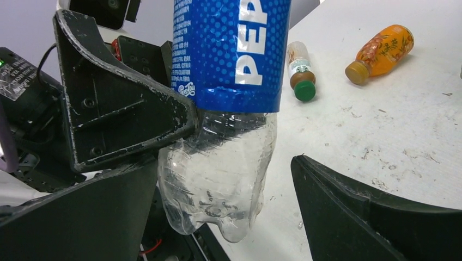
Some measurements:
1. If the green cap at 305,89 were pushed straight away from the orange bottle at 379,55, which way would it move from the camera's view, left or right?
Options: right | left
left
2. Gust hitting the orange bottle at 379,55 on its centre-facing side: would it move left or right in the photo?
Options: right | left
right
